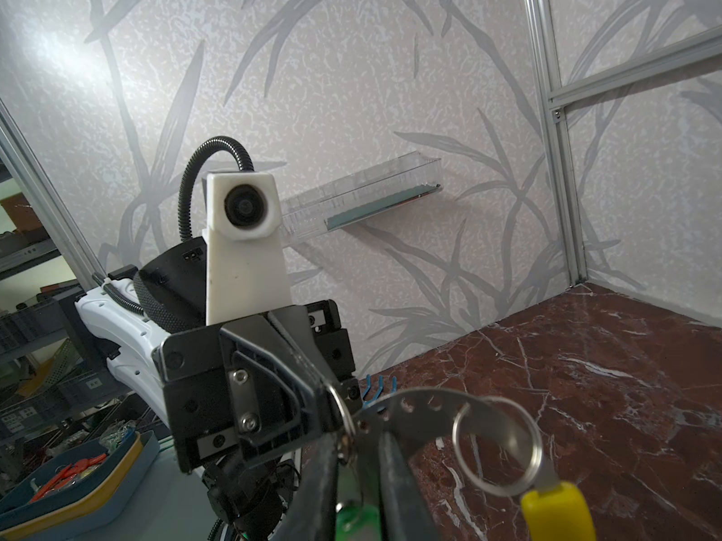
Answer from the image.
Q1. Please verify whether the lens is less than 1.1 m from the surface at column 488, row 139. Answer yes or no.
A1. yes

Q2. Could you check which is nearer to the camera, the surface at column 564, row 150 or the surface at column 682, row 412?
A2. the surface at column 682, row 412

Q3. depth of the surface at column 342, row 110 relative to the surface at column 531, row 372, how much more
A3. 0.091 m

Q4. What's the camera's distance to the surface at column 634, row 194?
A4. 0.586 m

